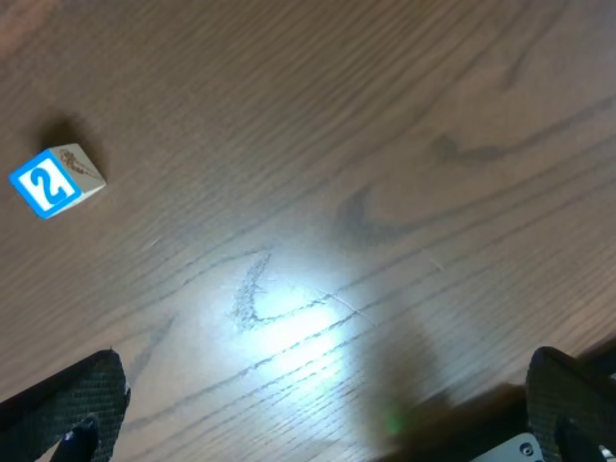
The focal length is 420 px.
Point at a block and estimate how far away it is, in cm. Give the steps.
Pixel: (57, 180)
Edges: (27, 201), (88, 158)
Apparent span = √((88 - 27)² + (201 - 158)²) = 75 px
Actual span ≈ 4.0 cm
Depth = focal length × actual span / apparent span = 420 × 4.0 / 75 = 22.4 cm
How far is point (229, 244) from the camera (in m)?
0.272
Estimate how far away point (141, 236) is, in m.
0.268
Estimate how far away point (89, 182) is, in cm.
23.9
